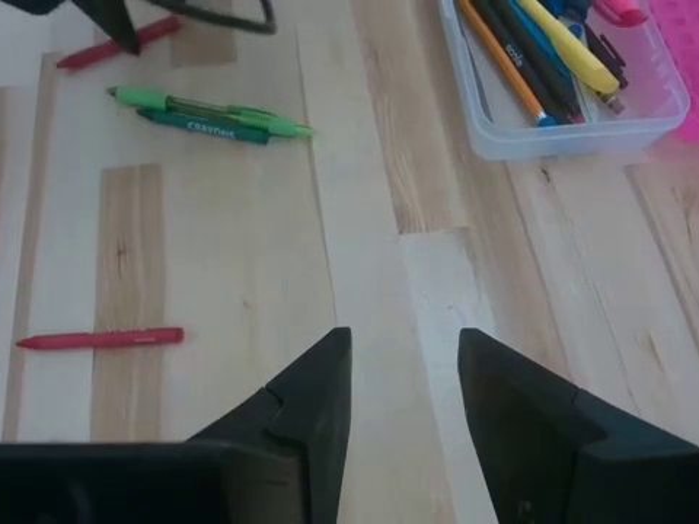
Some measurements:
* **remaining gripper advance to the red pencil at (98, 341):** 129 millimetres
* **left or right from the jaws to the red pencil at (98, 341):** left
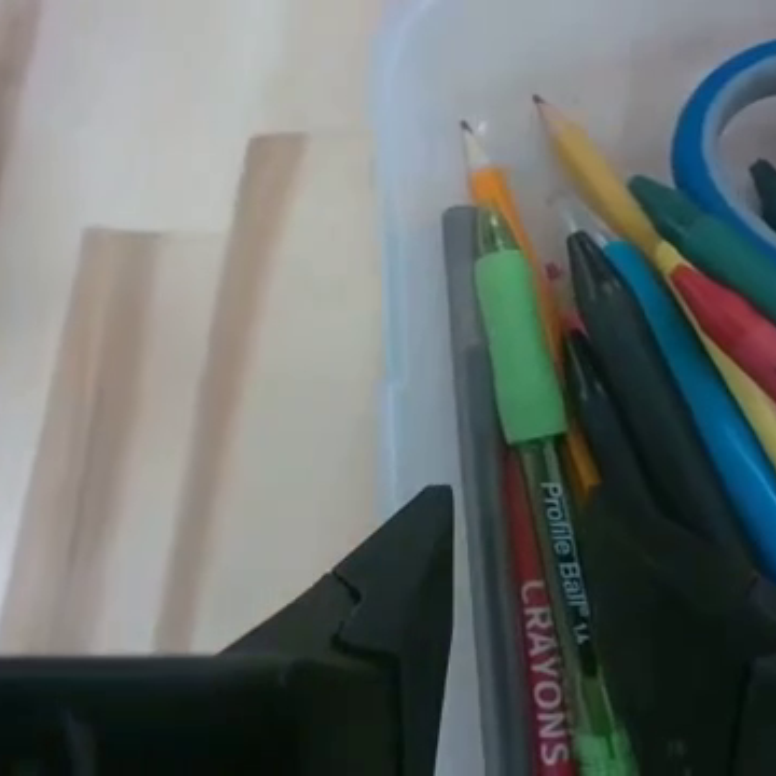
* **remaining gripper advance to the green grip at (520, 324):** 22 millimetres
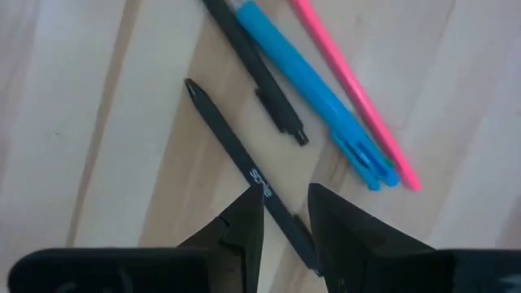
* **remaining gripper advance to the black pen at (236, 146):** 50 millimetres
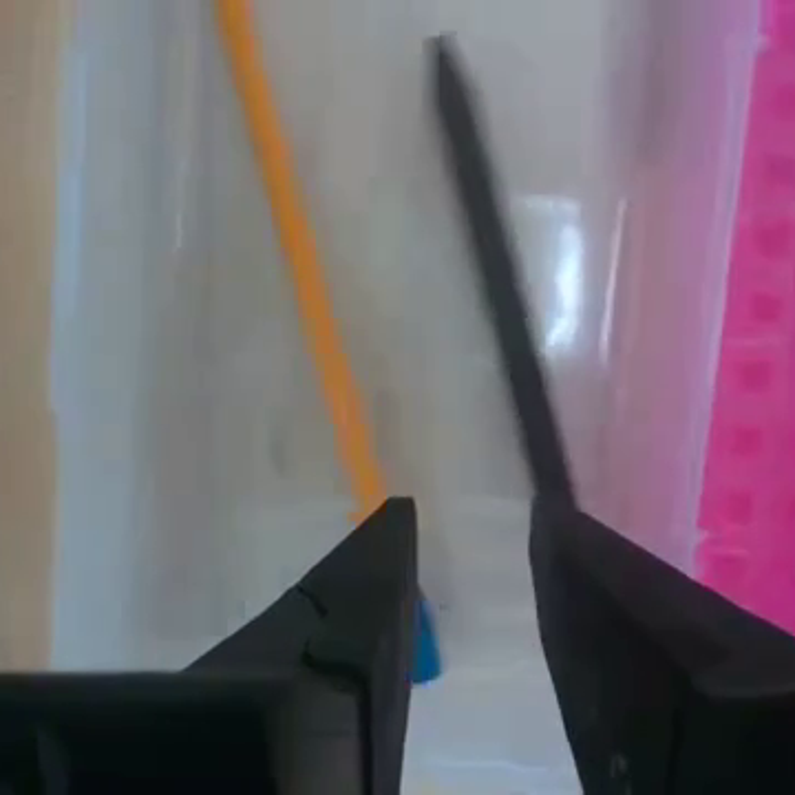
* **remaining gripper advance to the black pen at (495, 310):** 78 millimetres
